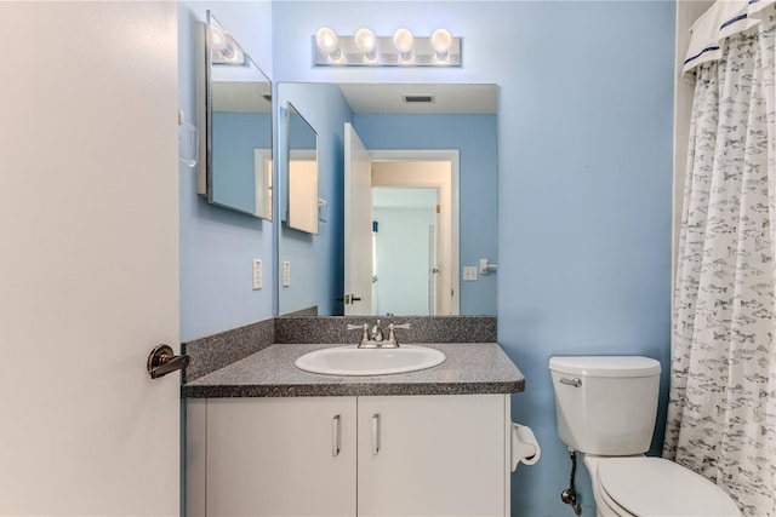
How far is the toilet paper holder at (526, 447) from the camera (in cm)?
128.0
